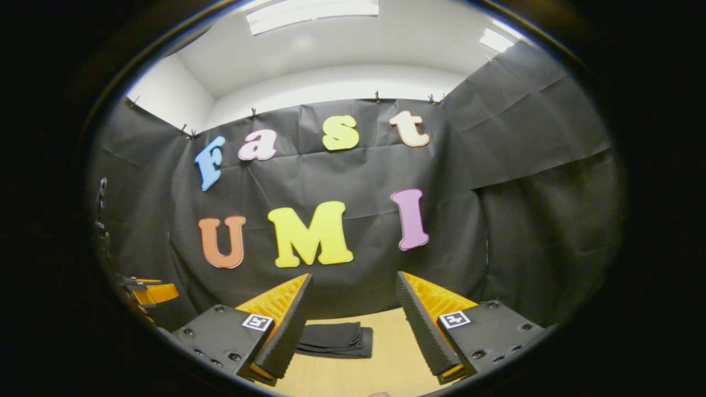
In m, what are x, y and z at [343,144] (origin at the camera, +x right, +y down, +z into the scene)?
(-0.050, -0.325, 0.827)

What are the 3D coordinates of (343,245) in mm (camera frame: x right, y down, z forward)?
(-44, 196, 704)

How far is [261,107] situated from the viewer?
92.7 cm

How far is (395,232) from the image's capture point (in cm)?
73.9

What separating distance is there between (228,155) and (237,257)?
61.3 cm

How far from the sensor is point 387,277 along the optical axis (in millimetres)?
706

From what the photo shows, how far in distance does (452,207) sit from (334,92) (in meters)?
1.117

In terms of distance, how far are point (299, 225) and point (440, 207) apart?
68.6 cm

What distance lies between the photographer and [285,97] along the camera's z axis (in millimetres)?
976

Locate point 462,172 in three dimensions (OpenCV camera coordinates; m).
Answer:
(0.593, -0.186, 0.825)

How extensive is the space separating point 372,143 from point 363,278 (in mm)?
722

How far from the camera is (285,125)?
823mm

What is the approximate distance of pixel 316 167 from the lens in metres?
0.783

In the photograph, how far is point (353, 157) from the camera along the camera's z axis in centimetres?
80.9

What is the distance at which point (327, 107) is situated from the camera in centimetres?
86.1

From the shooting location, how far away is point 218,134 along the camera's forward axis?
2.475 ft

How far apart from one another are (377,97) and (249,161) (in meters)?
0.867

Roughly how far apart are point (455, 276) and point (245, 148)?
4.432 ft
